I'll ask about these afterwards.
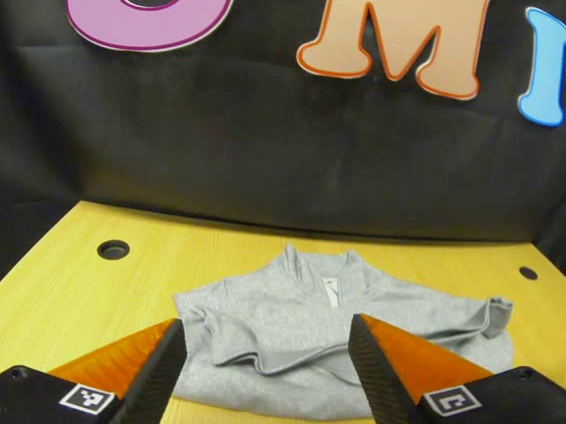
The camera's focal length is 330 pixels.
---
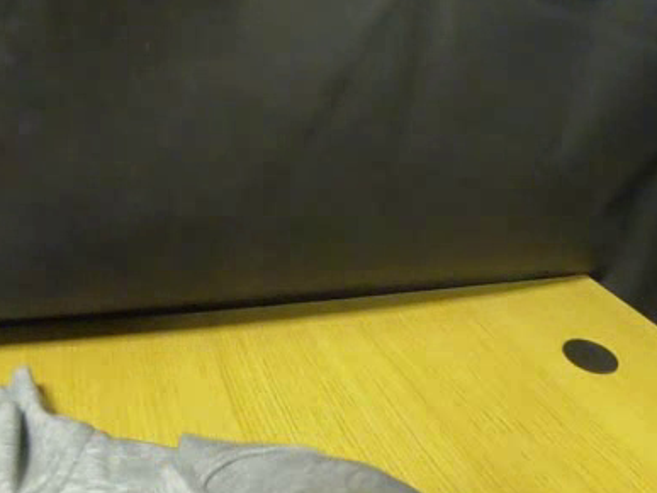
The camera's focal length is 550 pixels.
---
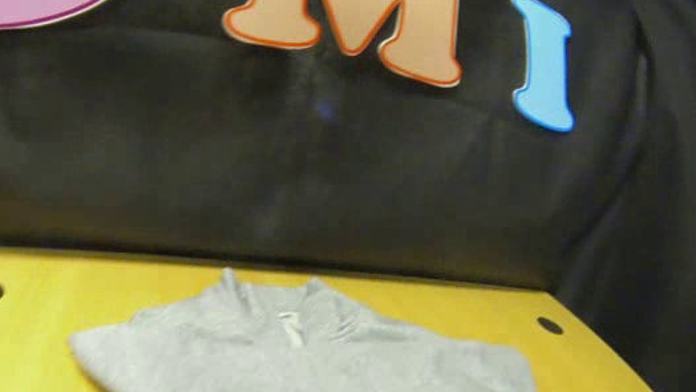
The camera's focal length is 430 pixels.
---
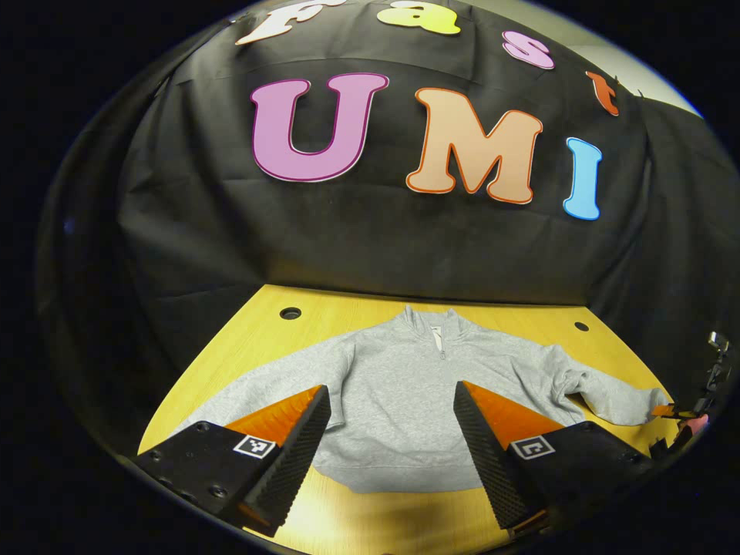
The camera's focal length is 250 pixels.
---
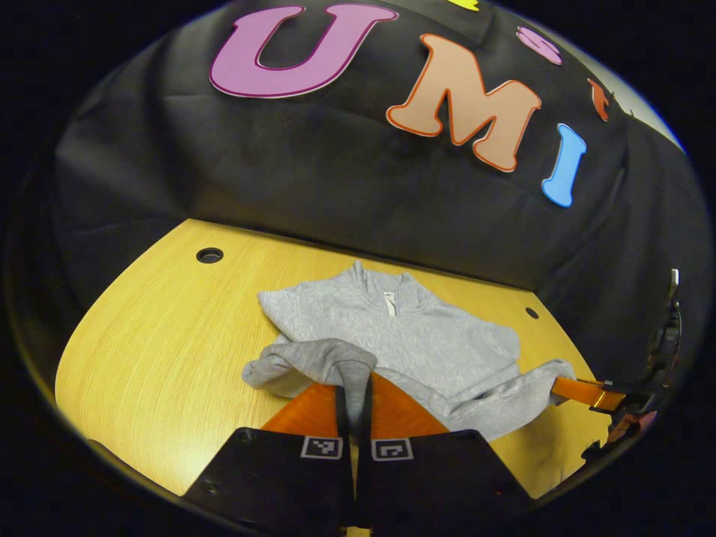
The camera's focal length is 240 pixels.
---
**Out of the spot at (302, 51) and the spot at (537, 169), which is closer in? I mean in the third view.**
Pretty sure it's the spot at (302, 51).

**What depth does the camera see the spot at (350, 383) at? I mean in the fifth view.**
Roughly 11.9 centimetres.

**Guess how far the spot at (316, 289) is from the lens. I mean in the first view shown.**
That's 44.6 centimetres.

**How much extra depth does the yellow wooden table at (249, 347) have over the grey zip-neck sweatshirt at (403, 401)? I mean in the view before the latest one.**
9.5 centimetres behind.

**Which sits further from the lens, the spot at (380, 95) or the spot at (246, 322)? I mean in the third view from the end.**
I'd go with the spot at (380, 95).

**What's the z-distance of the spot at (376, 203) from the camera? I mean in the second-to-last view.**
Approximately 52.3 centimetres.

